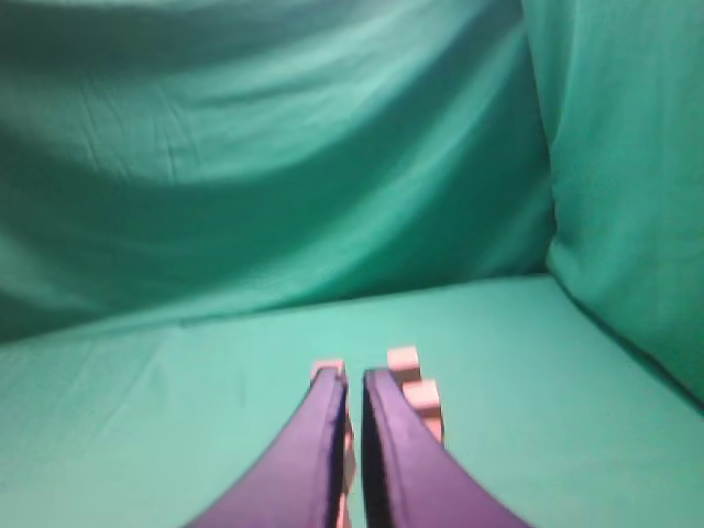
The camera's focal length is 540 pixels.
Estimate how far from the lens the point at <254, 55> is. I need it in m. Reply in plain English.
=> The point at <254, 55> is at a depth of 0.660 metres.
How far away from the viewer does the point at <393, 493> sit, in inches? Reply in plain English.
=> The z-distance from the camera to the point at <393, 493> is 2.9 inches.
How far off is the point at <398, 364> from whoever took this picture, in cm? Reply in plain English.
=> From the viewpoint of this photo, the point at <398, 364> is 52.2 centimetres away.
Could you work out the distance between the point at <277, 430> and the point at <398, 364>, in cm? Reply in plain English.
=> The segment joining the point at <277, 430> and the point at <398, 364> has a length of 12.8 centimetres.
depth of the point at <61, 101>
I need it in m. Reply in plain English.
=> The point at <61, 101> sits 0.677 metres from the camera.
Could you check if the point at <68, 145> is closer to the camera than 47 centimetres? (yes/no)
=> no
